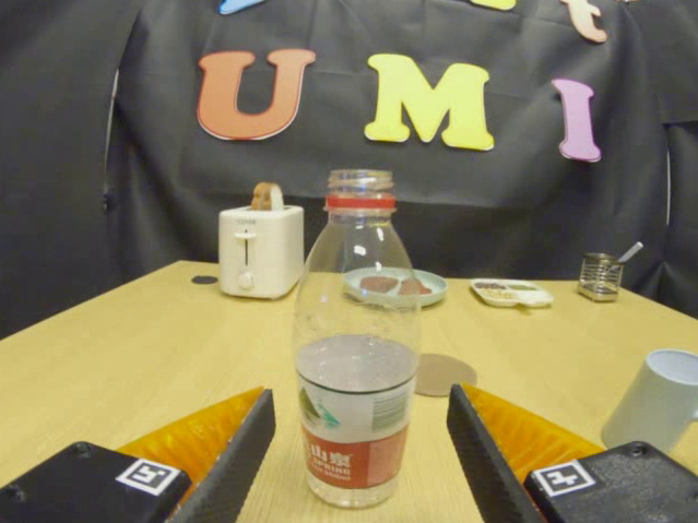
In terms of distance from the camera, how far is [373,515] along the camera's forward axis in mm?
172

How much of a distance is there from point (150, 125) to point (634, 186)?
4.883ft

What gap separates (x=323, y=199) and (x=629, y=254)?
714 millimetres

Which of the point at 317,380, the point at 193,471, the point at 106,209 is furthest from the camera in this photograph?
the point at 106,209

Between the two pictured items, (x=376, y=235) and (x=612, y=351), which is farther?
(x=612, y=351)

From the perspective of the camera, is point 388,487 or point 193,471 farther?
point 388,487

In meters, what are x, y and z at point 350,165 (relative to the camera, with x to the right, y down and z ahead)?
(0.001, -0.266, 0.837)

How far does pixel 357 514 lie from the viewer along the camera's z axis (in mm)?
173

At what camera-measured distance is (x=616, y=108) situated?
0.849 m

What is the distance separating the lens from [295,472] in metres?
0.215

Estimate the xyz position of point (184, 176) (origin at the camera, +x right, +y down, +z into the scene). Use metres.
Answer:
(-0.423, -0.247, 0.824)

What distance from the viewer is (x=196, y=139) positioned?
32.02 inches

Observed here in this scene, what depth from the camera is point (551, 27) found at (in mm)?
813

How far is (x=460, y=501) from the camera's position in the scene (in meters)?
0.179

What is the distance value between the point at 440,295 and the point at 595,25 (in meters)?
1.356

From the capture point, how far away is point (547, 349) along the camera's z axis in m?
0.405

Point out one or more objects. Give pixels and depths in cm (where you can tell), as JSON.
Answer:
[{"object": "coaster", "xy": [444, 373], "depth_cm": 36.3}, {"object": "bottle", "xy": [357, 340], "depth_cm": 15.0}, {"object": "cup", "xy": [663, 400]}]

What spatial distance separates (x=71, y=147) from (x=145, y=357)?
0.708 meters
